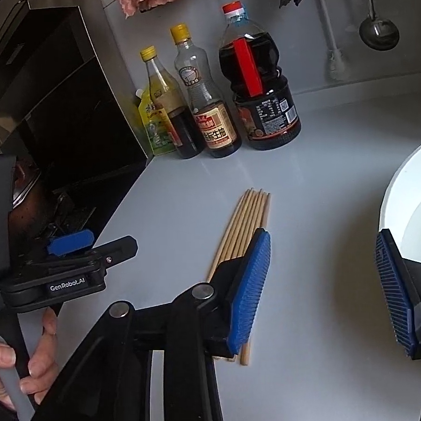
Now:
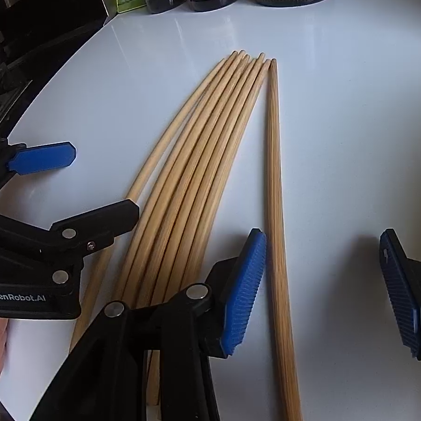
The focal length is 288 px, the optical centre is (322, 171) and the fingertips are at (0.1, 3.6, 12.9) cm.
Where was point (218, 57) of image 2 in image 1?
[239, 195]
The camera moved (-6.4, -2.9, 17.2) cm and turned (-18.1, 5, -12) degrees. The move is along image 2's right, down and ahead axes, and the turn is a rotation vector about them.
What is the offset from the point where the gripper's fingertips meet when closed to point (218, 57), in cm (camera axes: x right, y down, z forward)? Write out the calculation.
Same point in image 1: (239, 195)
Lens distortion: too large to triangulate
Depth ~ 22.7 cm
Right of the camera ~ -9.1 cm
Down from the camera ~ -10.0 cm
From the fingertips = (right, down, depth) - fingertips = (-9.1, -10.0, 22.7) - (0.1, 3.6, 12.9) = (-9.2, -13.6, 9.8) cm
Between the fingers? no
